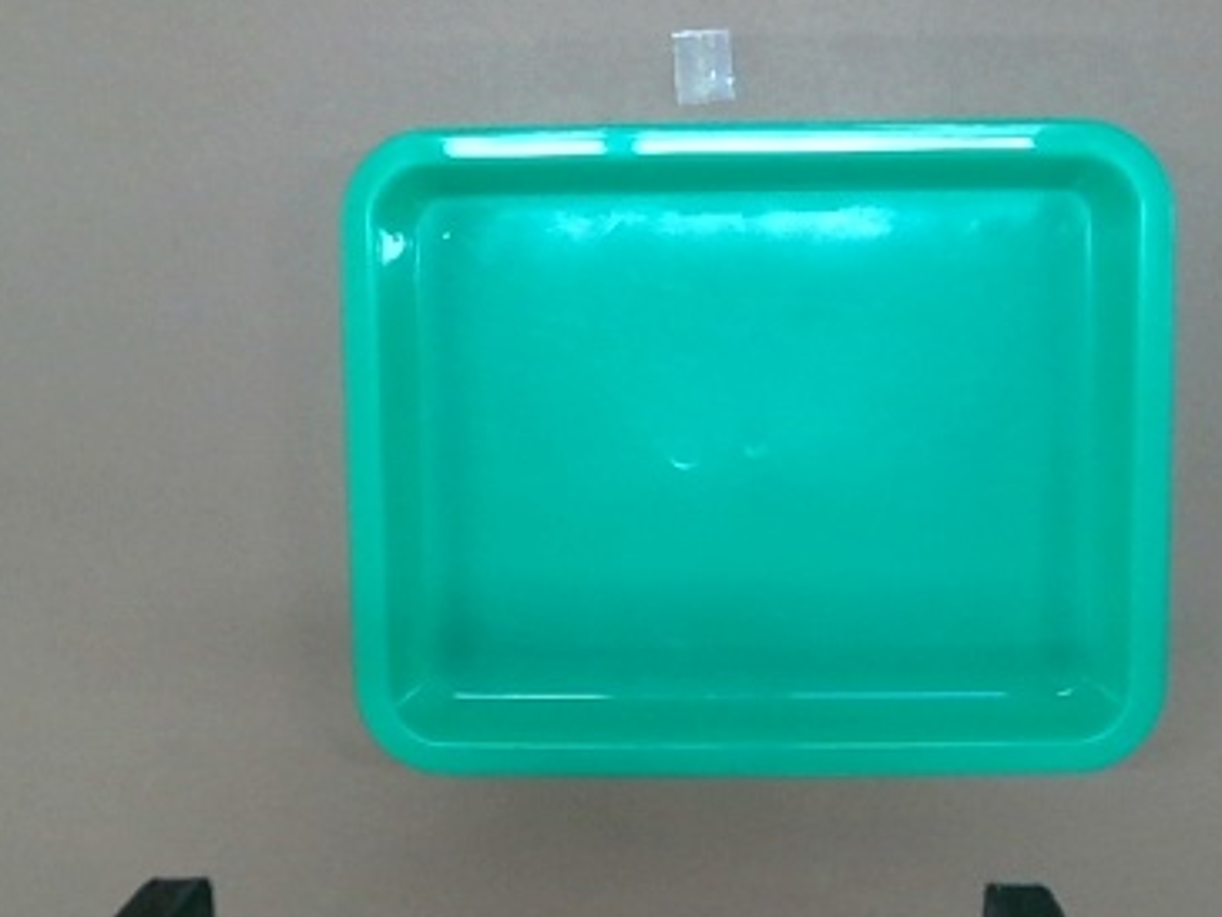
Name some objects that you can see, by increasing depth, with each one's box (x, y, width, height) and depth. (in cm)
clear tape piece: [671, 27, 64, 77]; 54.5 cm
green plastic tray: [342, 121, 830, 652]; 56.2 cm

